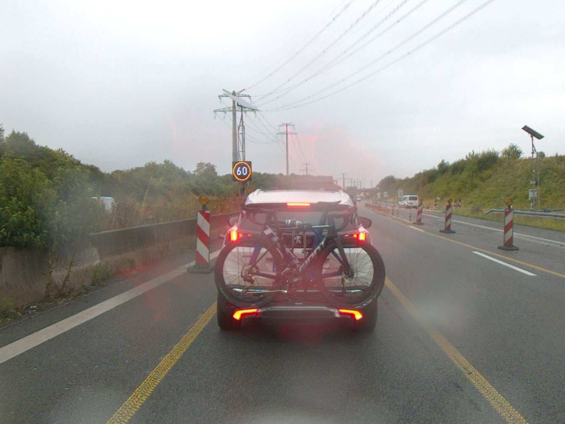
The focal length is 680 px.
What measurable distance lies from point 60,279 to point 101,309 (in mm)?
1585

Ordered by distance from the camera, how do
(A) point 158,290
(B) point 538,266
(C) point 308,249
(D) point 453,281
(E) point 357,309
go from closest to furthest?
1. (E) point 357,309
2. (C) point 308,249
3. (A) point 158,290
4. (D) point 453,281
5. (B) point 538,266

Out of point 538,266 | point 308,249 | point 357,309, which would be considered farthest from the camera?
point 538,266

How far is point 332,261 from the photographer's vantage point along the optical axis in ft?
23.3

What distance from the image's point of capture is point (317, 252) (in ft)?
21.1

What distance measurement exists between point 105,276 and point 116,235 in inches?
51.1

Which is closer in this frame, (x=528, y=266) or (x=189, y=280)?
(x=189, y=280)

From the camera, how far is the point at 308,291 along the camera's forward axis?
6.72 metres

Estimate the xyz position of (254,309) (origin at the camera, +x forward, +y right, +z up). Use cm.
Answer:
(642, -26, -88)

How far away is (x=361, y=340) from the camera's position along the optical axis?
641cm

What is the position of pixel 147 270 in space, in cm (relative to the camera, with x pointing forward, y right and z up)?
(1385, -271, -111)

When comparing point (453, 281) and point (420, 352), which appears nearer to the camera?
point (420, 352)

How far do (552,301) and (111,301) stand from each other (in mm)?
6469

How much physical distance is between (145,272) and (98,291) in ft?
8.71

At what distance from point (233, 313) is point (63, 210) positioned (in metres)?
4.67

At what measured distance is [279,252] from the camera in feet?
23.2

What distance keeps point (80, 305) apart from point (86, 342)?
262 cm

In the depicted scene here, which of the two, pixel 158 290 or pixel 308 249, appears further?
pixel 158 290

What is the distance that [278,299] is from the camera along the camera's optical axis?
6.52 meters

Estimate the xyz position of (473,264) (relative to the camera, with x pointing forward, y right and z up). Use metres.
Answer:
(15.43, 4.43, -1.16)

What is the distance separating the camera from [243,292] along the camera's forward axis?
6649 mm

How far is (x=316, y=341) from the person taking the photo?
6.32 metres

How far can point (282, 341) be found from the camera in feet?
20.8
